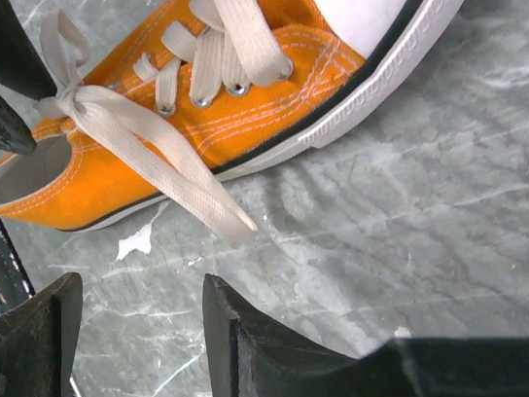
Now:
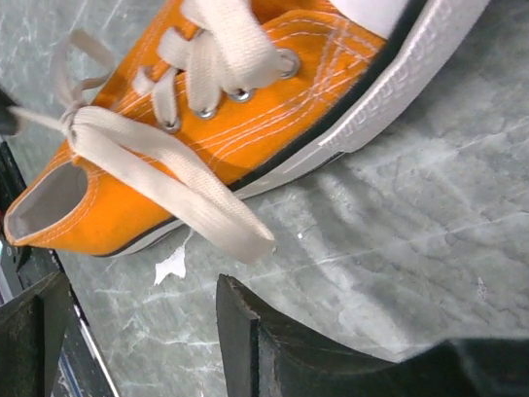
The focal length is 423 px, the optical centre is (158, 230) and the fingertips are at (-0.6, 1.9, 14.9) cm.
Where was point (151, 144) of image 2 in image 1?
[148, 126]
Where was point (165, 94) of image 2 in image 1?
[169, 82]
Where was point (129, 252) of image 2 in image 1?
[94, 228]
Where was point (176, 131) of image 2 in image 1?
[171, 116]
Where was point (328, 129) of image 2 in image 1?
[308, 127]
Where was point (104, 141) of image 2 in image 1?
[107, 120]
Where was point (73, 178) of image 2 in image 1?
[54, 152]
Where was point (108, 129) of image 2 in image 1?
[111, 109]
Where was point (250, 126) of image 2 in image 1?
[241, 117]
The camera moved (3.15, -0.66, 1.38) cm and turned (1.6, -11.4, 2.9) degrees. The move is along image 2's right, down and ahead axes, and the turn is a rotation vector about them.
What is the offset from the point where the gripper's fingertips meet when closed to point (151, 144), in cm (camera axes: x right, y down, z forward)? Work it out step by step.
In image 1: (148, 126)
Lens distortion: small
Without the rotation = (148, 126) rotated by (-1.6, 11.4, -2.9) degrees = (228, 136)
Parallax in x = 228 - 151 = 77 px
Pixels from centre = 228 - 158 = 70 px
Depth = (focal length * move right - pixels from centre * move ahead) / parallax = (423 * 3.15 - 70 * 1.38) / 77 = (1332.45 - 96.6) / 77 = 1235.85 / 77 = 16.0 cm
Right of the camera = (x - centre x) * depth / focal length = (151 - 158) * 16.0 / 423 = -0.3 cm
Down from the camera = (y - centre y) * depth / focal length = (144 - 230) * 16.0 / 423 = -3.3 cm
Offset = (right, down, depth) - fingertips = (-0.3, -3.3, 16.0) - (-0.6, 1.9, 14.9) = (0.3, -5.2, 1.1) cm
Is that point where the fingertips would close? no
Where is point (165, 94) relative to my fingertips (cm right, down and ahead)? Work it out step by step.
In image 1: (169, 82)
Lens distortion: small
Without the rotation = (169, 82) rotated by (-1.6, 11.4, -2.9) degrees = (247, 89)
Parallax in x = 247 - 165 = 82 px
Pixels from centre = 247 - 158 = 89 px
Depth = (focal length * move right - pixels from centre * move ahead) / parallax = (423 * 3.15 - 89 * 1.38) / 82 = (1332.45 - 122.82) / 82 = 1209.63 / 82 = 14.8 cm
Right of the camera = (x - centre x) * depth / focal length = (165 - 158) * 14.8 / 423 = 0.2 cm
Down from the camera = (y - centre y) * depth / focal length = (94 - 230) * 14.8 / 423 = -4.8 cm
Offset = (right, down, depth) - fingertips = (0.2, -4.8, 14.8) - (-0.6, 1.9, 14.9) = (0.8, -6.7, -0.1) cm
Is that point where the fingertips would close? no
